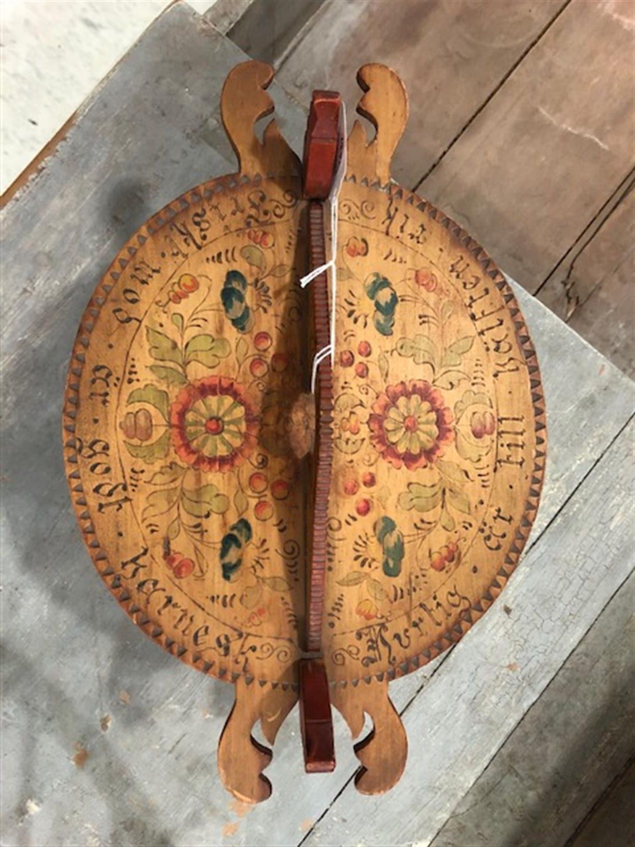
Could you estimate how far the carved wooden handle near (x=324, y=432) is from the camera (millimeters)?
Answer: ~568 millimeters.
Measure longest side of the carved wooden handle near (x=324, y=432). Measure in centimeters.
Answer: ~34.1 centimeters.
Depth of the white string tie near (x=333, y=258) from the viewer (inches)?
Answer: ~24.0 inches.
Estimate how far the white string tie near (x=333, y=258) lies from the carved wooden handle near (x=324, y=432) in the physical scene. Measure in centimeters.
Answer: ~10.0 centimeters.
